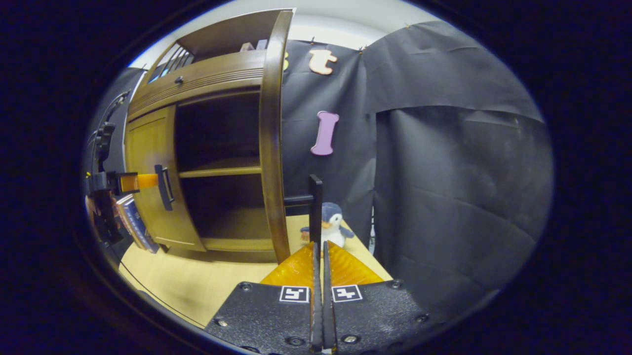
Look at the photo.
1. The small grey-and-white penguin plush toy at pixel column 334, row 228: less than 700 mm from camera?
yep
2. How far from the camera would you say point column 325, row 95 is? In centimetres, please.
97.1 cm from the camera.
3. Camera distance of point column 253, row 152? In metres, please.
Approximately 0.670 m.
